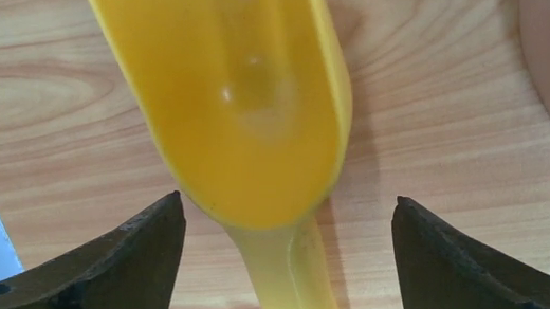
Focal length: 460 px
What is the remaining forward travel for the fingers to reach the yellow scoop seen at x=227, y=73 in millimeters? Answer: approximately 14mm
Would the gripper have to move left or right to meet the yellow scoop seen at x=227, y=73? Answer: left
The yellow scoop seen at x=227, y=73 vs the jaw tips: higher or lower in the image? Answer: higher
